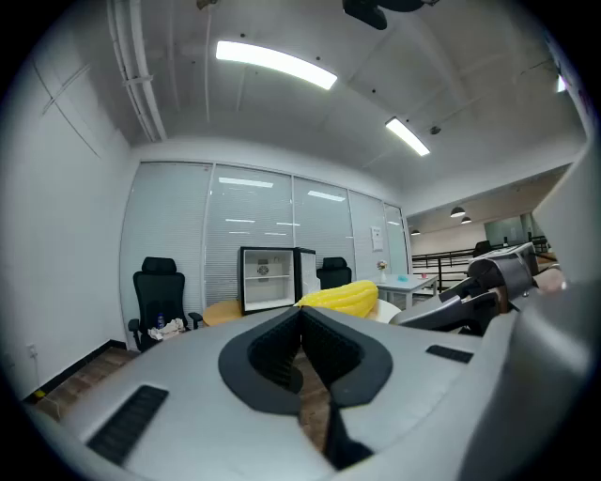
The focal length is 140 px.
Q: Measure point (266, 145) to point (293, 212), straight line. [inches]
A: 43.9 inches
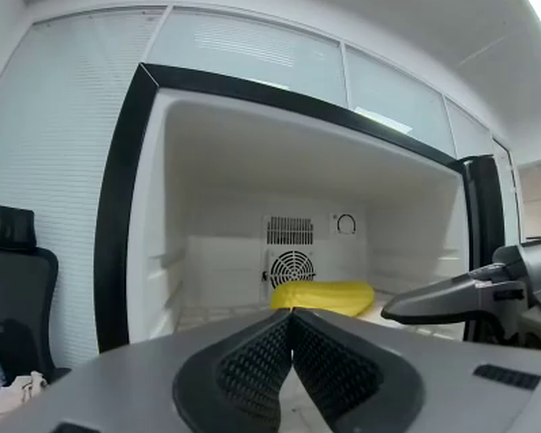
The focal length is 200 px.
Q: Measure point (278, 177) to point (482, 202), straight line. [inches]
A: 11.0 inches
